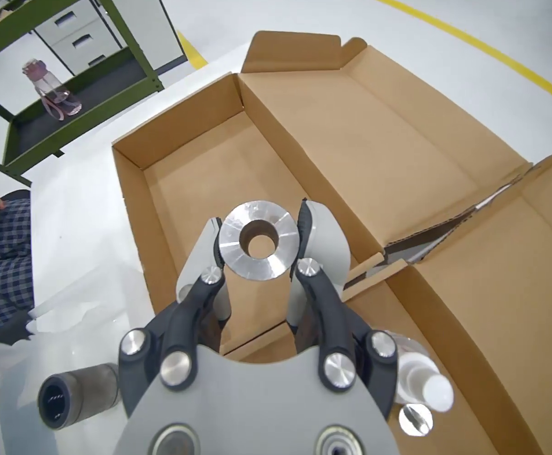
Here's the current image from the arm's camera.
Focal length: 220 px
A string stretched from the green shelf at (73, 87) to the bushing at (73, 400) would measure 1.199 m.
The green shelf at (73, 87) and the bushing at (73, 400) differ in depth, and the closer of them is the bushing.
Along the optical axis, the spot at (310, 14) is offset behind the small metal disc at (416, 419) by 1.347 m.
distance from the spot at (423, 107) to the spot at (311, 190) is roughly 0.225 m
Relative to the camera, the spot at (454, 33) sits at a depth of 1.224 m.
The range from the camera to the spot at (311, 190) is 0.267 m.
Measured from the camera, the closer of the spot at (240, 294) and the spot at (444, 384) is the spot at (444, 384).
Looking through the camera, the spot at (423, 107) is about 0.311 m away.
